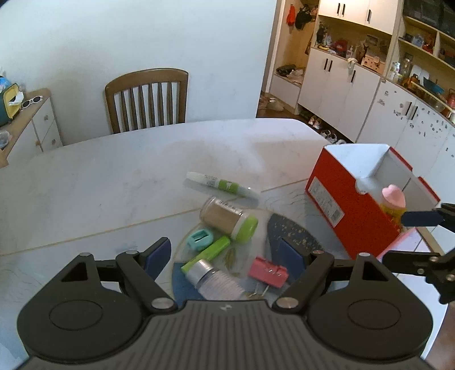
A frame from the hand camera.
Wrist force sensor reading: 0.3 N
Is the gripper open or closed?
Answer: The gripper is open.
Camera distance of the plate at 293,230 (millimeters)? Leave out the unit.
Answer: 350
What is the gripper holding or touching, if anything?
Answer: It doesn't appear to be holding anything.
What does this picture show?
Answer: A black gripper is over a pale table with several small objects on it, including green and white cylindrical items, and a red box with a white interior stands on the right, with a wooden chair and white cabinets behind.
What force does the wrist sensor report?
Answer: The wrist sensor reports 0.3 N.
